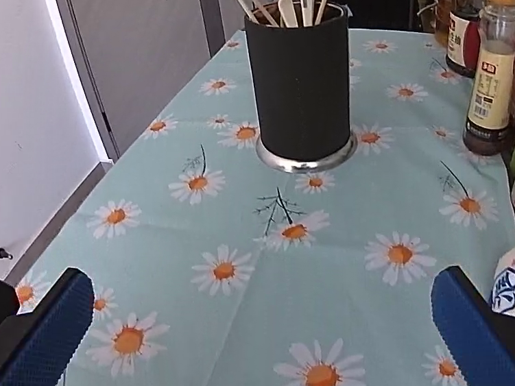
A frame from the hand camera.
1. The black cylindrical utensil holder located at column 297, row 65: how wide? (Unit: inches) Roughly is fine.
Approximately 4 inches.
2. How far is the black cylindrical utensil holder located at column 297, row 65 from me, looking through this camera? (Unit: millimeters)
Approximately 396 millimeters.
